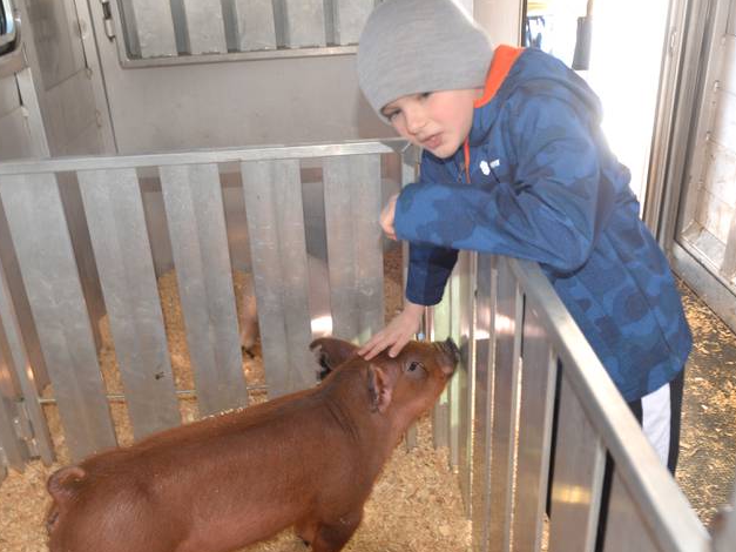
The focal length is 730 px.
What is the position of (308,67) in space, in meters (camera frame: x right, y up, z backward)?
(-0.35, 1.23, -4.41)

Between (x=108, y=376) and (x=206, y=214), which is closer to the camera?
(x=206, y=214)

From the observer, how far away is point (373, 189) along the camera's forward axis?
100 inches

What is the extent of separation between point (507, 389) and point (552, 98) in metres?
0.71

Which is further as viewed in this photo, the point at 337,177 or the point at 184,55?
the point at 184,55

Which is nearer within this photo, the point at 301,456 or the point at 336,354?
the point at 301,456

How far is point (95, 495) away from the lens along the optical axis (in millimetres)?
1820

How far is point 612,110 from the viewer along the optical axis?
4893 mm

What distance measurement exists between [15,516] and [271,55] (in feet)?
9.16

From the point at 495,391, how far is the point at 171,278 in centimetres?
308

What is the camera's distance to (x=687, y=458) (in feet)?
9.77

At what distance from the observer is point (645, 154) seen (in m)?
4.78

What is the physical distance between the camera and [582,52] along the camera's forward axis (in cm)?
525

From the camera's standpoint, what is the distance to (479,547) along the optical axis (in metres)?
2.40

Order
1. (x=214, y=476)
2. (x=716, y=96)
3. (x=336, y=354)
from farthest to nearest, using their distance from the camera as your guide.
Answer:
(x=716, y=96) > (x=336, y=354) > (x=214, y=476)

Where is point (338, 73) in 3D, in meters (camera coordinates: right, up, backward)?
(-0.17, 1.20, -4.43)

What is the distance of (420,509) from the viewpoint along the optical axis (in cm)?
273

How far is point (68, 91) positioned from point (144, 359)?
182cm

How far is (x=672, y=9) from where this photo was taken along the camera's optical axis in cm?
437

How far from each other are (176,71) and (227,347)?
2.25m

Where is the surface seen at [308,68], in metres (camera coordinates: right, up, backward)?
(-0.35, 1.23, -4.41)

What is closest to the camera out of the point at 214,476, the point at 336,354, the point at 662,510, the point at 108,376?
the point at 662,510

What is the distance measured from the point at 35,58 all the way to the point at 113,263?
4.56 ft
